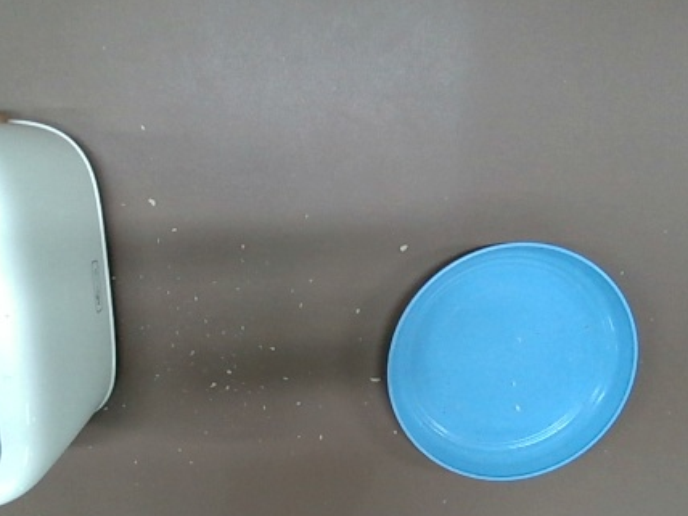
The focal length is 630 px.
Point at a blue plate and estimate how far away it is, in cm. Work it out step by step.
Pixel: (515, 348)
Edges: (422, 451), (601, 271)
Span in pixels = √((601 − 422)² + (451 − 271)²) = 254 px
Real span ≈ 19.8 cm
Distance from the camera = focal length × real span / span in pixels = 630 × 19.8 / 254 = 49.1 cm
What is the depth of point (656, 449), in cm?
53.6
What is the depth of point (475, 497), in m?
0.55
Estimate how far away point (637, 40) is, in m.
0.45
